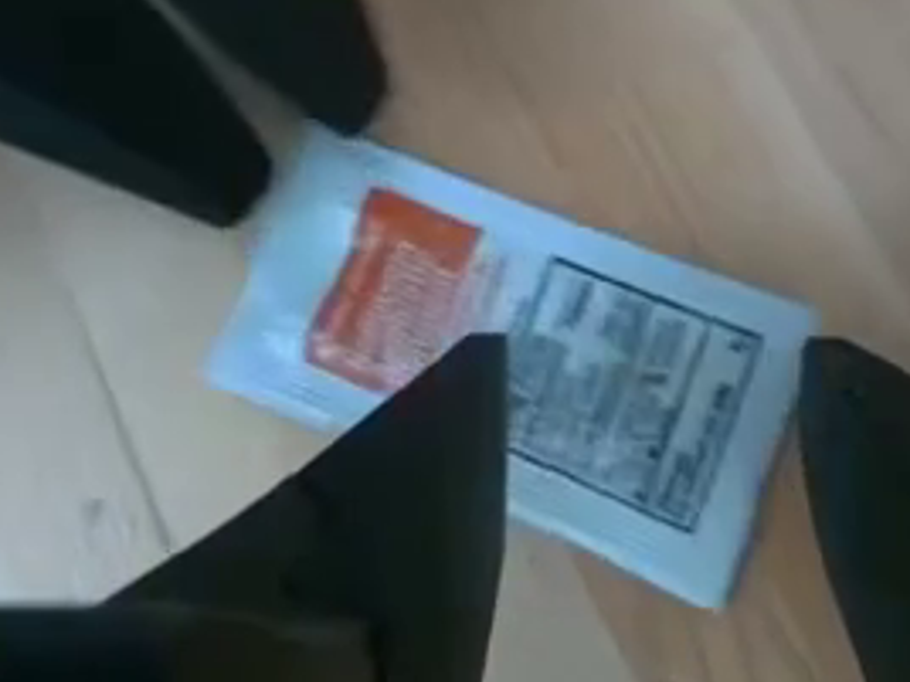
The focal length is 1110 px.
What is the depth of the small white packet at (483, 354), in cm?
12.4
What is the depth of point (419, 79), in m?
0.12
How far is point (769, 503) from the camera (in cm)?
11.1
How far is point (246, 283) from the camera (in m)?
0.13
